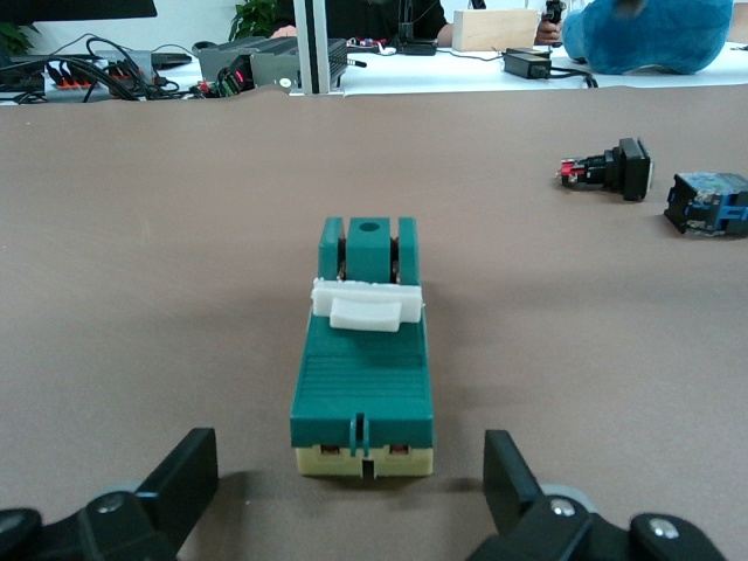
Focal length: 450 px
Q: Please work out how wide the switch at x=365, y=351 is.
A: Approximately 4.2 cm
